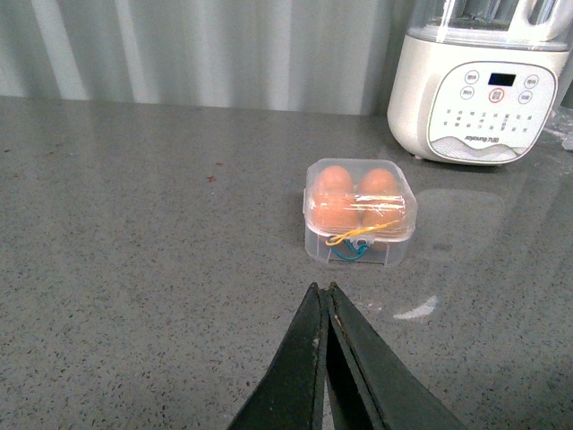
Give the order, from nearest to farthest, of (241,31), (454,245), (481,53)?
(454,245), (481,53), (241,31)

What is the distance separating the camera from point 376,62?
67.9 cm

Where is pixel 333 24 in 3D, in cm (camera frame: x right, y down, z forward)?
(8.8, -35.9, 65.1)

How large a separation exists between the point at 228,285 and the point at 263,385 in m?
0.237

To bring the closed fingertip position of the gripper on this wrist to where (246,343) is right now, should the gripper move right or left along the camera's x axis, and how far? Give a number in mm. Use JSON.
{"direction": "left", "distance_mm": 36}

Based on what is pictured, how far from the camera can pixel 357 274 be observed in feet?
1.036

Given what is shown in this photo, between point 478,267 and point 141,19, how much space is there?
68.8 centimetres

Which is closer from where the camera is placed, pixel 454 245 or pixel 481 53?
pixel 454 245

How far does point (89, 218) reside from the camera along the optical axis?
37.0 centimetres

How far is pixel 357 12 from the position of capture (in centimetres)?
63.8

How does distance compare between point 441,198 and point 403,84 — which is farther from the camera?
point 403,84

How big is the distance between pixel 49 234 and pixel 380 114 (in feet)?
2.023

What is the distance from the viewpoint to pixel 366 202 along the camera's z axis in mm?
311

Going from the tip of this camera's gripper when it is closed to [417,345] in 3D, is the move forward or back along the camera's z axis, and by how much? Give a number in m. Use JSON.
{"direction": "forward", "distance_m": 0.153}

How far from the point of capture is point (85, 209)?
385 mm

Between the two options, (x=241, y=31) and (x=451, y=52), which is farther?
(x=241, y=31)

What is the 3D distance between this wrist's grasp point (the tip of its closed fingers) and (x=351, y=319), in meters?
0.020

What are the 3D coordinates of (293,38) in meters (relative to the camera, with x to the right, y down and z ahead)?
(0.014, -0.340, 0.666)

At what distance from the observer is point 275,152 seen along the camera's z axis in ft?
1.787

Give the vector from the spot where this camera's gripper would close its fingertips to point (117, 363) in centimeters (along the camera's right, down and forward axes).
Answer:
(-11.8, 7.2, 12.9)

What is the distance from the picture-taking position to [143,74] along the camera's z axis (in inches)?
27.87

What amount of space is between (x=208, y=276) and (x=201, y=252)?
0.034m

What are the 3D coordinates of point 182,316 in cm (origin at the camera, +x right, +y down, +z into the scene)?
(-7.7, 7.1, 26.5)

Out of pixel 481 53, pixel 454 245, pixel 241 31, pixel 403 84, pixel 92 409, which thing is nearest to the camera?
pixel 92 409

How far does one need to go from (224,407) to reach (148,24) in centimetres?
68.7

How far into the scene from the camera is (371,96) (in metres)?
0.712

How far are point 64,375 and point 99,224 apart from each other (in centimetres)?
17.4
